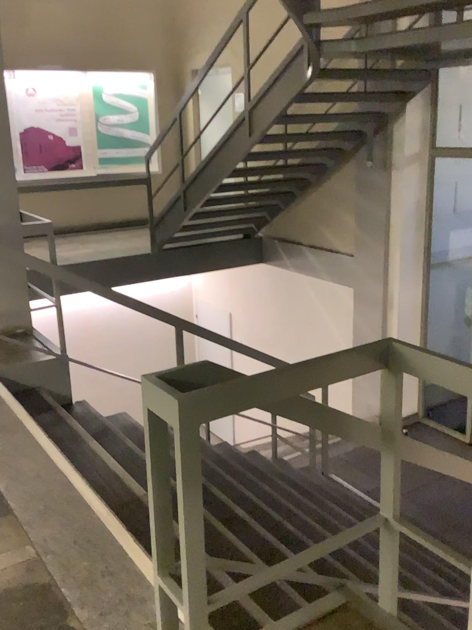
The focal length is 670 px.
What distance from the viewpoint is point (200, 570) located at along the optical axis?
174 centimetres

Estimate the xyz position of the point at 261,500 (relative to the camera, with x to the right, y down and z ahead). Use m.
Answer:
(0.15, 1.08, 3.96)

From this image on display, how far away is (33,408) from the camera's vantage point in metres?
3.91

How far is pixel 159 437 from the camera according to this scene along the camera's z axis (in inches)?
69.5

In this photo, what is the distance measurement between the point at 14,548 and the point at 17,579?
19 cm

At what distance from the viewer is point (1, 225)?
470 cm

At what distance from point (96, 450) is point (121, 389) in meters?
1.04

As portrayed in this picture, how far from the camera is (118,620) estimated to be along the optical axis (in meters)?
2.15

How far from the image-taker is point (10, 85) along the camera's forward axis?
4622 mm

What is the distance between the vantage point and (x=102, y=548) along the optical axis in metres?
2.52

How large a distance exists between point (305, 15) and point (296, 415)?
12.1ft

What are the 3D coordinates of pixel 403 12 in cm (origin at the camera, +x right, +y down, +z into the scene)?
(103, -185, 403)

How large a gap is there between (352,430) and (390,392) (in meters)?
0.20

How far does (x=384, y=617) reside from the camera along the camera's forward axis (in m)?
2.06

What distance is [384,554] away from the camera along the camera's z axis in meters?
1.98

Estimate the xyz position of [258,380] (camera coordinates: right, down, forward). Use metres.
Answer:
(0.06, 0.17, 1.74)
